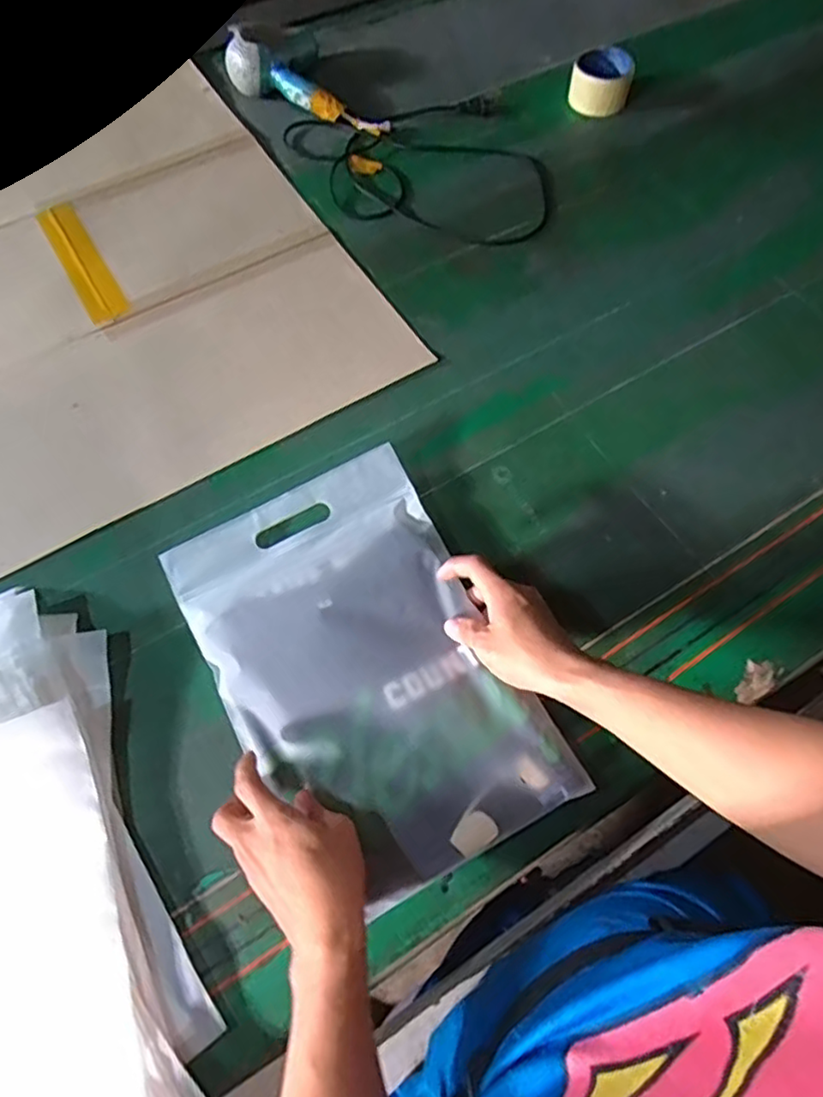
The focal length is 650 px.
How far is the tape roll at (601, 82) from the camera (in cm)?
94.0
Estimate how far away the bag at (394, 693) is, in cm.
56.9
